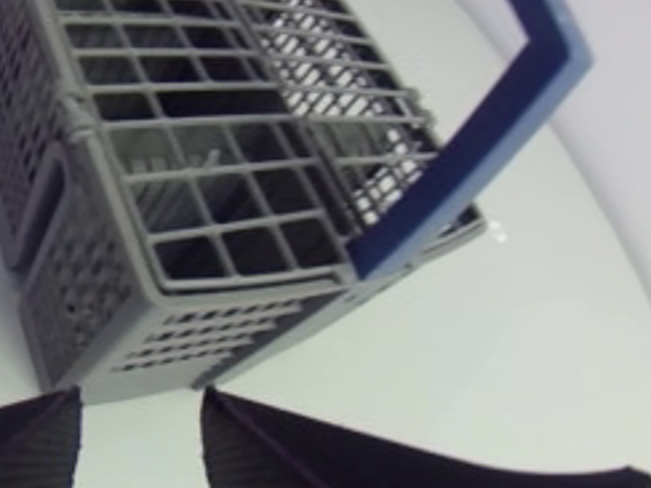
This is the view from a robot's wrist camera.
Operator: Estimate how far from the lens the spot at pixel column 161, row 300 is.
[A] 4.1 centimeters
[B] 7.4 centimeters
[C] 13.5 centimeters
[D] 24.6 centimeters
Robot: [C] 13.5 centimeters
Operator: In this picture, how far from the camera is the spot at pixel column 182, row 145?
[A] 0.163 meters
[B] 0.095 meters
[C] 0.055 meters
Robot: [A] 0.163 meters
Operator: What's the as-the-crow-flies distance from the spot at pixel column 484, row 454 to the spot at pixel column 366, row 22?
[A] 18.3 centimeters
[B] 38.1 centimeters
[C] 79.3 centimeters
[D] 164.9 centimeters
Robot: [B] 38.1 centimeters
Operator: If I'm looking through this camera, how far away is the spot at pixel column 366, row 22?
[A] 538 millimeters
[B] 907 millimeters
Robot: [A] 538 millimeters
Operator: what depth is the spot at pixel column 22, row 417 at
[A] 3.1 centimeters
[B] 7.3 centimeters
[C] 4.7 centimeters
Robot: [B] 7.3 centimeters
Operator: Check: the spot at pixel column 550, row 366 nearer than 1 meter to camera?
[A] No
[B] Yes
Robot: [B] Yes
